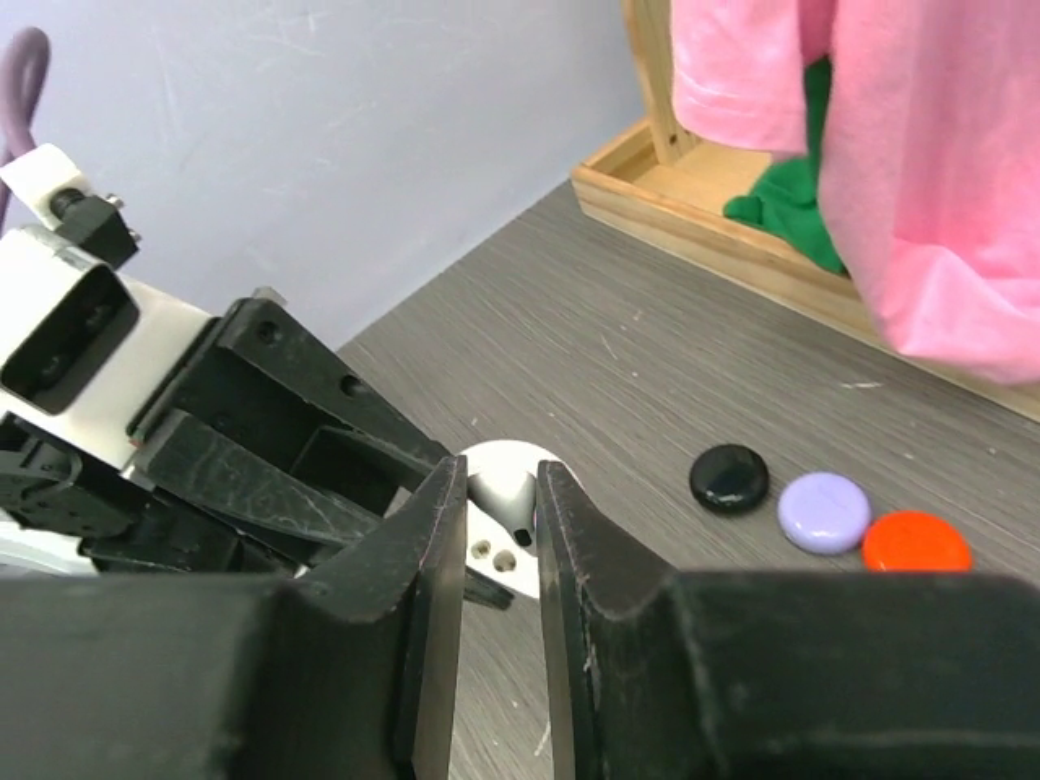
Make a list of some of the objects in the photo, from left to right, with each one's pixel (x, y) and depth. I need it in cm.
wooden box: [667, 187], 64.3 cm
black round disc: [725, 478], 39.4 cm
green cloth: [782, 203], 53.9 cm
purple round disc: [826, 514], 35.6 cm
orange round disc: [902, 540], 33.3 cm
pink cloth: [930, 181], 32.5 cm

